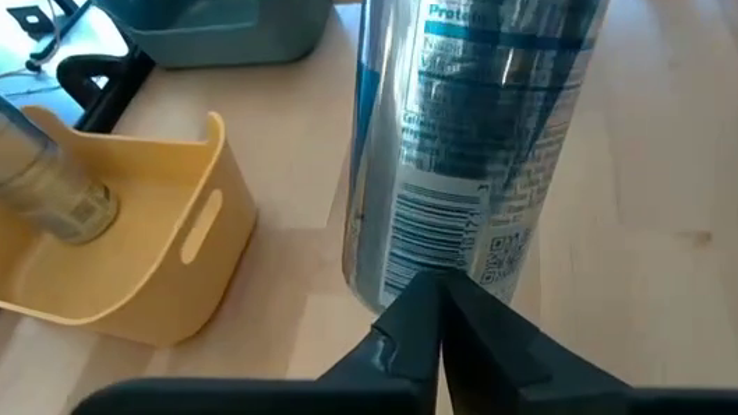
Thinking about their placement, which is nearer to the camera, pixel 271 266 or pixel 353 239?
pixel 353 239

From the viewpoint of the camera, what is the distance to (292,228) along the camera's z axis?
0.322m

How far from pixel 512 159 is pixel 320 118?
29.9cm

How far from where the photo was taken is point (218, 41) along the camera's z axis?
41.9 cm

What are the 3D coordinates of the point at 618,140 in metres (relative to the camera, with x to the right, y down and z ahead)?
(0.171, -0.046, 0.303)

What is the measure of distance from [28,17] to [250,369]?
315.3 centimetres

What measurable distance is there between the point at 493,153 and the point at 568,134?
0.249 m

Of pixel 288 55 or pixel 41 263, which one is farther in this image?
pixel 288 55

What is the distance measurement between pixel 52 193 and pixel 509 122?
331mm

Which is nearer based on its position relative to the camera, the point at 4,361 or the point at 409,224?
the point at 409,224

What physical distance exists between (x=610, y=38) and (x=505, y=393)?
15.17 inches

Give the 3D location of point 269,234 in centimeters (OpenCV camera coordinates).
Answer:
(-7.0, 1.9, 32.4)

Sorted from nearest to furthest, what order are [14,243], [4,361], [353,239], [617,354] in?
[353,239], [617,354], [4,361], [14,243]

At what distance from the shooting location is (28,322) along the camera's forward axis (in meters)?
0.326

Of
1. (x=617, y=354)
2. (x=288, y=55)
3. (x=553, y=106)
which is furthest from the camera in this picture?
(x=288, y=55)

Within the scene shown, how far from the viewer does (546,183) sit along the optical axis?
0.356ft

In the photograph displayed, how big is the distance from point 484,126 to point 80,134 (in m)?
0.354

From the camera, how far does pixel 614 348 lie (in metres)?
0.230

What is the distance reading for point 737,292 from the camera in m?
0.231

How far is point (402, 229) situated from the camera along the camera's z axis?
11.0cm

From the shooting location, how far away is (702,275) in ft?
0.789

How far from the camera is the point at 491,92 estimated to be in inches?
3.60

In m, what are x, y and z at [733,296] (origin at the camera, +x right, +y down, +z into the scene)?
(0.194, 0.048, 0.231)
